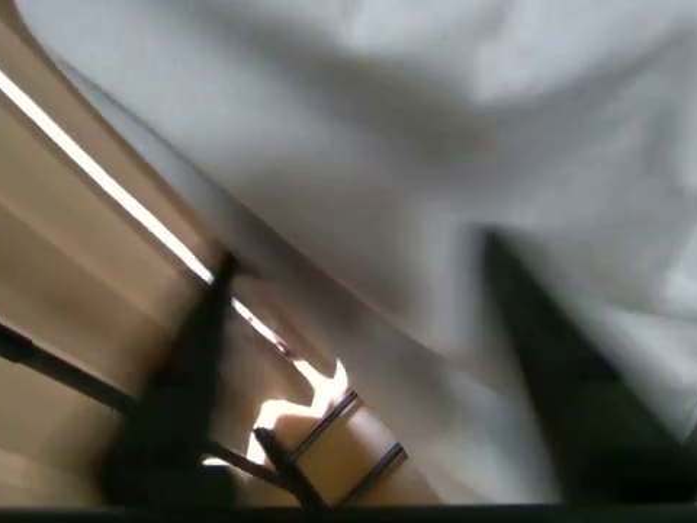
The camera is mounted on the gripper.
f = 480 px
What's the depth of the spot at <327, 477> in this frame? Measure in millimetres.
Its depth is about 1009 millimetres.
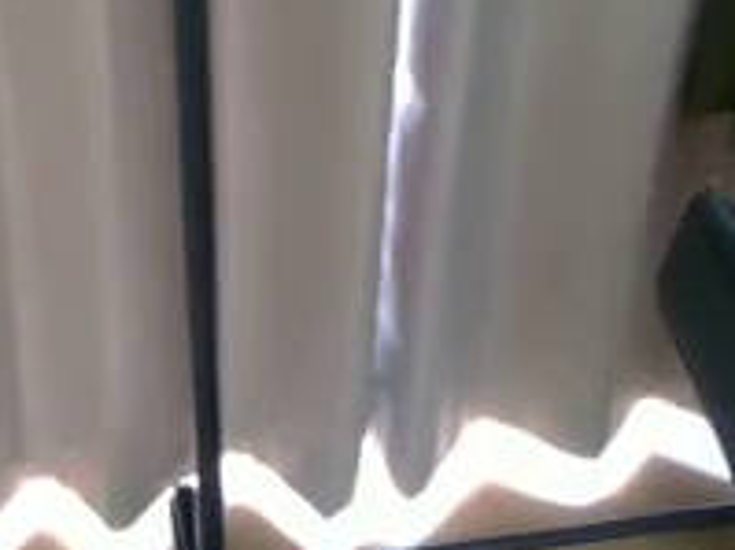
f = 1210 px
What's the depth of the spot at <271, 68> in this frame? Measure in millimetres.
Its depth is about 821 millimetres.
